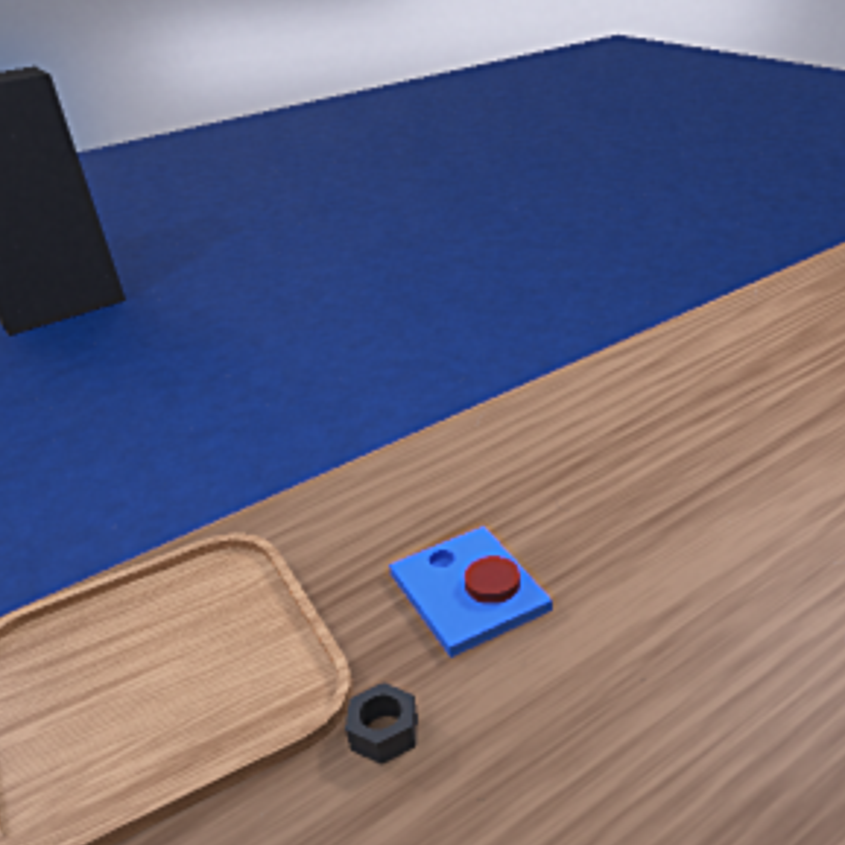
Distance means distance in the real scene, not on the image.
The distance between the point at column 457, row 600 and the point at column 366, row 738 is 0.127 meters.
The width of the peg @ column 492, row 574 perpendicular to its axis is 0.039 meters.
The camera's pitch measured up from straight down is 58°.
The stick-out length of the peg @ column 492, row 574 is 0.010 meters.
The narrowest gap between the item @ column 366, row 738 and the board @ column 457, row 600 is 0.049 meters.
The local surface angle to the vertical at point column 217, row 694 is 90°.
